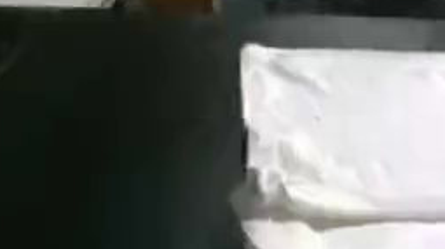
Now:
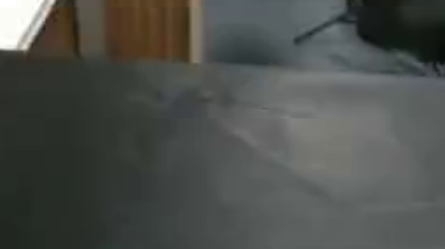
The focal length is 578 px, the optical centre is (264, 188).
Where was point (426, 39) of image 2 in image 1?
hidden
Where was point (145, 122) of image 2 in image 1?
[181, 36]
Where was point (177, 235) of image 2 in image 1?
[200, 76]
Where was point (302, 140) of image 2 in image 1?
[279, 42]
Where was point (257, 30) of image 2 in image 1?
hidden
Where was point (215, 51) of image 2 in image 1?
hidden
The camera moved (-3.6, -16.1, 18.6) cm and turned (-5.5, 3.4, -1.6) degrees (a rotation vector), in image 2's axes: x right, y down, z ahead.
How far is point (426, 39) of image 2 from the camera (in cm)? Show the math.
Match in image 1: hidden, so can't triangulate
Estimated depth: about 142.9 cm
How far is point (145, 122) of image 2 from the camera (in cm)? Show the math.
Match in image 1: (181, 36)
Lens distortion: small
With the camera's turn undone = (181, 36) rotated by (5.5, -3.4, 1.6) degrees = (148, -30)
Disparity in y = -30 - 122 = -152 px
Pixels from centre = -30 - 188 = -218 px
Depth = (focal length * move down - pixels from centre * move ahead) / disparity = (578 * (-16.1) - (-218) * 18.6) / (-152) = (-9305.8 - (-4054.8)) / (-152) = -5251 / (-152) = 34.5 cm
